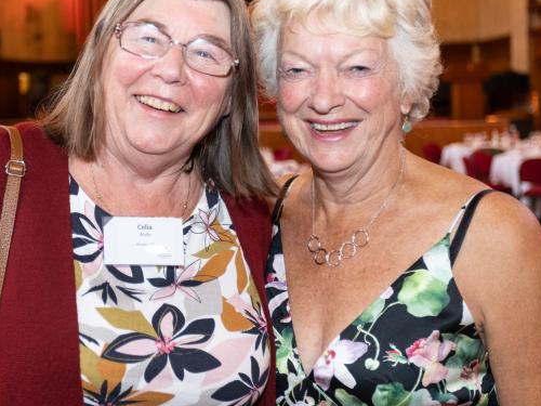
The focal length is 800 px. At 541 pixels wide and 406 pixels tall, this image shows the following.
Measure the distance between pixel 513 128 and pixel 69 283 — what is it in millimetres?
12085

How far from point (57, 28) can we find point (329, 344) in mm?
17348

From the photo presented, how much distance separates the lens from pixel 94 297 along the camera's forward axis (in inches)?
53.1

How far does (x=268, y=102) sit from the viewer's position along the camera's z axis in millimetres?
1706

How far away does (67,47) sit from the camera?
17866mm

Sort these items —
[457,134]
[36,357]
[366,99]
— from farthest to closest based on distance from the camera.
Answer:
[457,134]
[366,99]
[36,357]

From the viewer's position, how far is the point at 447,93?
626 inches

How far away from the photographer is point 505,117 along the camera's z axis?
13.7m

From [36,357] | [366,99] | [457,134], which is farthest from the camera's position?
[457,134]

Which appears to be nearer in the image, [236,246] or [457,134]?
[236,246]

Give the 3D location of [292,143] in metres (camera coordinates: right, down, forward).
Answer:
(0.05, -0.12, 1.67)

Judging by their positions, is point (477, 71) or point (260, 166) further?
point (477, 71)

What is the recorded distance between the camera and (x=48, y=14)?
17.5 meters

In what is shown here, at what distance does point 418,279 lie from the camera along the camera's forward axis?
143 cm

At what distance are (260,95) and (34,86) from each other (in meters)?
16.0

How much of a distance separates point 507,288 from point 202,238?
0.55 m

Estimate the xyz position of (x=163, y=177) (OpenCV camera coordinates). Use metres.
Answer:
(-0.21, -0.05, 1.54)

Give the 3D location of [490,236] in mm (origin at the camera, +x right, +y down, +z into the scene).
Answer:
(378, 58, 1394)

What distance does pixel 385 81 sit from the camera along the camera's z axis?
1.52 metres

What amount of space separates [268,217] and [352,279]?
260 mm

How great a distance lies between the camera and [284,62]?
156 centimetres
